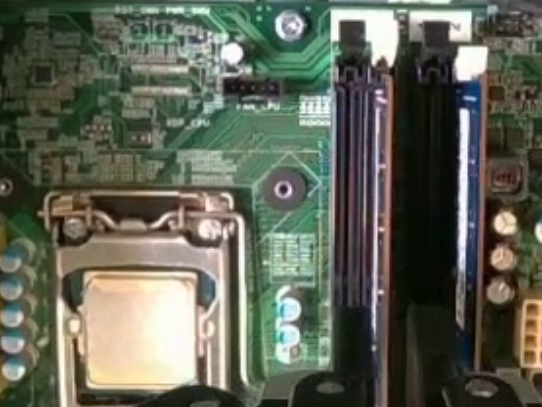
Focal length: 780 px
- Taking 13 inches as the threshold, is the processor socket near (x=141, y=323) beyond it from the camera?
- no
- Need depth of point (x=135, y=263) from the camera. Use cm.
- approximately 21.0 centimeters
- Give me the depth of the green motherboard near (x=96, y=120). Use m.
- approximately 0.208 meters
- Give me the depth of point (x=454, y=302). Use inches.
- approximately 7.5 inches
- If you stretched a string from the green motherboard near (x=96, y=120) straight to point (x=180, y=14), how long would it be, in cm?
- approximately 3.6 centimeters
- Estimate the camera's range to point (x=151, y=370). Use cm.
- approximately 21.6 centimeters
